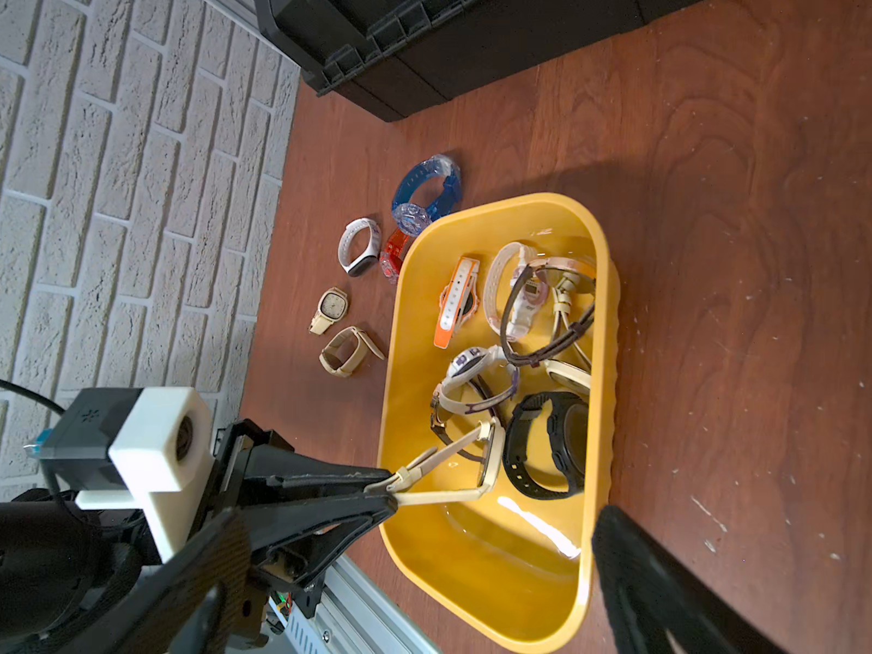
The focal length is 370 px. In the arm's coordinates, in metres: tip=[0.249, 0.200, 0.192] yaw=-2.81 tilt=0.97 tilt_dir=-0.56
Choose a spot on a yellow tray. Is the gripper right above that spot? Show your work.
Yellow tray: pixel (500, 552)
Where the gripper would land: (594, 478)
Offset right in the image: about -0.093 m
Offset up in the image: about -0.063 m
Image right, in the arm's axes = (cos(yaw), sin(yaw)) = (cos(-2.81), sin(-2.81)) = (-0.946, -0.326)
Image up, in the arm's axes = (-sin(yaw), cos(yaw)) = (0.326, -0.946)
Move = offset right * image right + offset up * image up = -0.093 * (-0.946, -0.326) + (-0.063) * (0.326, -0.946) = (0.067, 0.090) m
New position = tip + move = (0.249, 0.200) + (0.067, 0.090) = (0.316, 0.290) m
Distance to move = sqrt(0.067^2 + 0.090^2) = 0.112 m
Lined up (within 0.02 m)? 0.112 >= 0.02, so no
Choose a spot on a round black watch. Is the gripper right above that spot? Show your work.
Round black watch: pixel (569, 418)
Where the gripper would land: (594, 478)
Offset right in the image: about -0.023 m
Offset up in the image: about 0.027 m
Image right, in the arm's axes = (cos(yaw), sin(yaw)) = (cos(-2.81), sin(-2.81)) = (-0.946, -0.326)
Image up, in the arm's axes = (-sin(yaw), cos(yaw)) = (0.326, -0.946)
Move = offset right * image right + offset up * image up = -0.023 * (-0.946, -0.326) + 0.027 * (0.326, -0.946) = (0.031, -0.018) m
New position = tip + move = (0.249, 0.200) + (0.031, -0.018) = (0.280, 0.182) m
Distance to move = sqrt(0.031^2 + (-0.018)^2) = 0.036 m
Lined up (within 0.02 m)? 0.036 >= 0.02, so no
